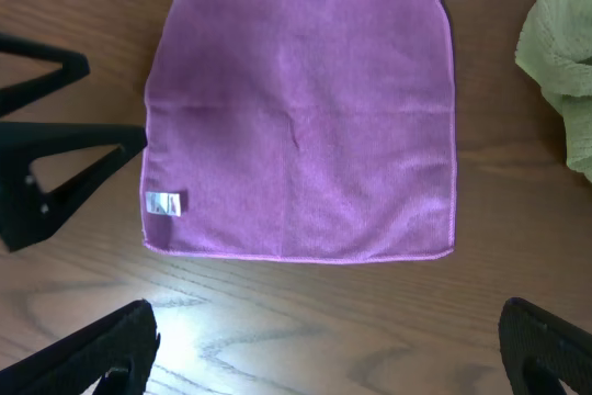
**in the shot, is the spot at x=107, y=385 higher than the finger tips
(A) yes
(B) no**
(B) no

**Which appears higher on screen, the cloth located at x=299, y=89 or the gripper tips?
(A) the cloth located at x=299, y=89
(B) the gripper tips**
(A) the cloth located at x=299, y=89

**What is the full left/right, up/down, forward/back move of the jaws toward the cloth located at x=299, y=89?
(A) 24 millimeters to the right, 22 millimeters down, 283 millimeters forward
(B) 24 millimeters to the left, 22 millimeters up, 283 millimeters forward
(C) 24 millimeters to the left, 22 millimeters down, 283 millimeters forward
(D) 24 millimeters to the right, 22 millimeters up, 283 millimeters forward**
(B) 24 millimeters to the left, 22 millimeters up, 283 millimeters forward

